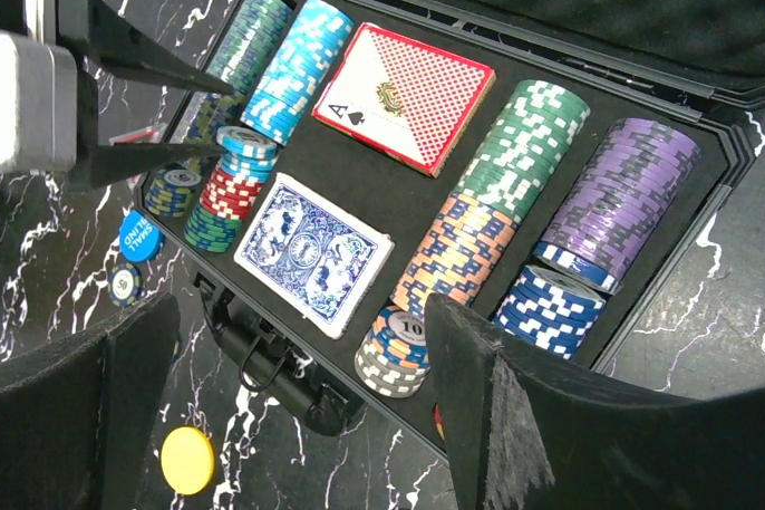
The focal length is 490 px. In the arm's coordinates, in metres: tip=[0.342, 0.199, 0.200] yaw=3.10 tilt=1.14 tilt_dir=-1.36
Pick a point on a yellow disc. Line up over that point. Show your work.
Yellow disc: pixel (185, 449)
Going straight down, the gripper lands at: (419, 322)
Error right in the picture ≈ -0.210 m
Error up in the picture ≈ -0.092 m
Picture right, in the arm's axes = (cos(yaw), sin(yaw)) = (cos(3.10), sin(3.10)) = (-0.999, 0.042)
Picture up, in the arm's axes = (-sin(yaw), cos(yaw)) = (-0.042, -0.999)
Move = error right × picture right + error up × picture up = -0.210 × (-0.999, 0.042) + (-0.092) × (-0.042, -0.999) = (0.214, 0.083) m
Target = tip + move = (0.342, 0.199) + (0.214, 0.083) = (0.556, 0.282) m
Length of the move = √(0.214² + 0.083²) = 0.230 m
Lined up already (within 0.02 m)? 0.230 ≥ 0.02, so no
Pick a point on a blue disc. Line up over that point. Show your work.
Blue disc: pixel (139, 236)
Going straight down, the gripper lands at: (419, 322)
Error right in the picture ≈ -0.267 m
Error up in the picture ≈ 0.086 m
Picture right, in the arm's axes = (cos(yaw), sin(yaw)) = (cos(3.10), sin(3.10)) = (-0.999, 0.042)
Picture up, in the arm's axes = (-sin(yaw), cos(yaw)) = (-0.042, -0.999)
Move = error right × picture right + error up × picture up = -0.267 × (-0.999, 0.042) + 0.086 × (-0.042, -0.999) = (0.263, -0.097) m
Target = tip + move = (0.342, 0.199) + (0.263, -0.097) = (0.605, 0.102) m
Length of the move = √(0.263² + (-0.097)²) = 0.280 m
Lined up already (within 0.02 m)? 0.280 ≥ 0.02, so no
